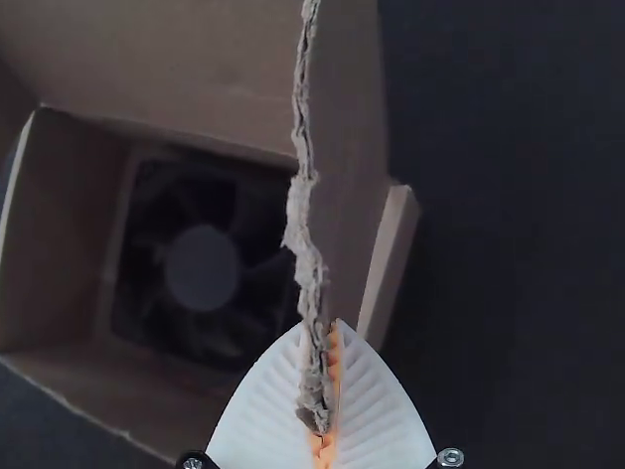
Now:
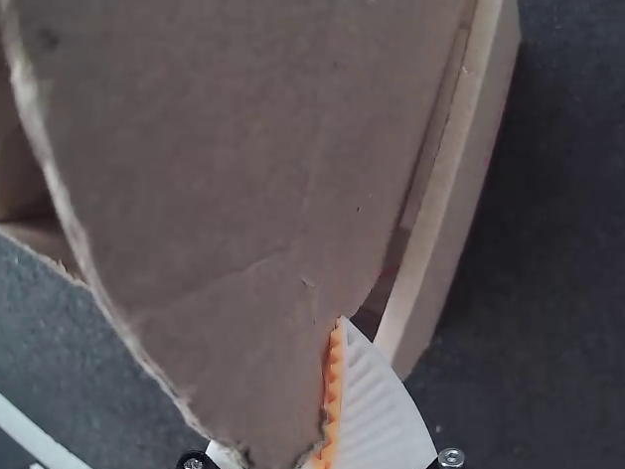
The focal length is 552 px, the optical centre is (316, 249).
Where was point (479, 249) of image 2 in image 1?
hidden
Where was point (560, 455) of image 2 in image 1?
out of view
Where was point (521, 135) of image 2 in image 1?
[417, 304]
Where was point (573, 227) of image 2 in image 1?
[456, 374]
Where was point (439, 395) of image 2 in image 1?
out of view
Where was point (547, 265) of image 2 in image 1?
[433, 403]
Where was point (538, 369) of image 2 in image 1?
out of view
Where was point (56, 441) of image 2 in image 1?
out of view
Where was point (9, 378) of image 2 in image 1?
out of view
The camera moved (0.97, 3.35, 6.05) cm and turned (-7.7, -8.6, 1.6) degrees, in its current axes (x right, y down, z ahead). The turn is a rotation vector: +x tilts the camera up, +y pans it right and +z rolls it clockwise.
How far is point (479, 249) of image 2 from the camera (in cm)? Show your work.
Same point in image 1: hidden, so can't triangulate
Depth by eye ≈ 20.3 cm
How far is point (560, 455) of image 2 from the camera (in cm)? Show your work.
Same point in image 1: out of view, so can't triangulate
Depth by eye ≈ 19.5 cm
